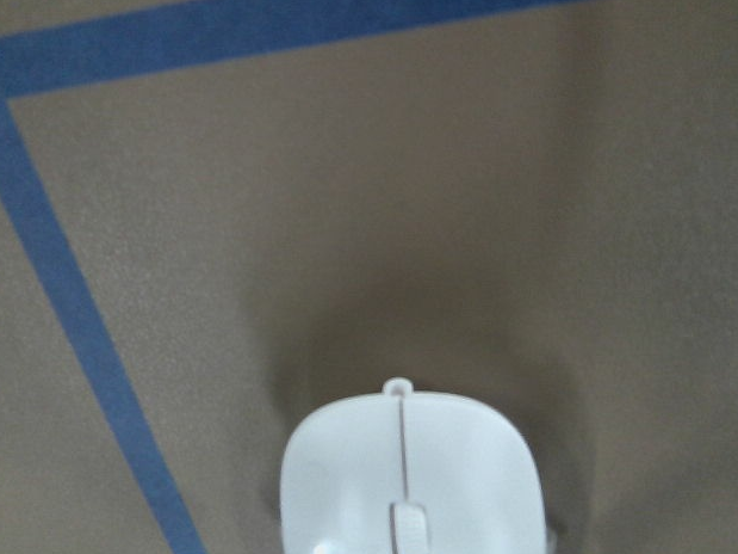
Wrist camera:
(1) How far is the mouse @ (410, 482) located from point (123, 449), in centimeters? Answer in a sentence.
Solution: The mouse @ (410, 482) and point (123, 449) are 7.9 centimetres apart.
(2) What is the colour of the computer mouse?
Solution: The computer mouse is white.
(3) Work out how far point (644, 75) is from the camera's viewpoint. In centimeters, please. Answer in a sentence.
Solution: Along the camera's viewing axis, point (644, 75) is 9.7 centimetres out.
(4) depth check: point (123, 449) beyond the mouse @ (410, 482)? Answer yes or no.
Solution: yes
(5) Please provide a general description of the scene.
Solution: A computer mouse with a scroll wheel is partly visible at the bottom of the view, above or on a plain brownish surface. Strips of blue tape meet at a corner in the upper left, and soft shadows fall across the surface.
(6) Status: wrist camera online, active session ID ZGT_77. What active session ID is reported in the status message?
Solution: The active session ID is ZGT_77.
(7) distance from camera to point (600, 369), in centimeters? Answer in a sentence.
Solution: Judging by eye, point (600, 369) is 12.6 centimetres from the camera.
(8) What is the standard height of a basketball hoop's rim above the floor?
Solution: The rim of a standard basketball hoop is 10 feet, or about 3.05 metres, above the floor.
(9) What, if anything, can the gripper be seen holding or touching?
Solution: No gripper contact is visible.
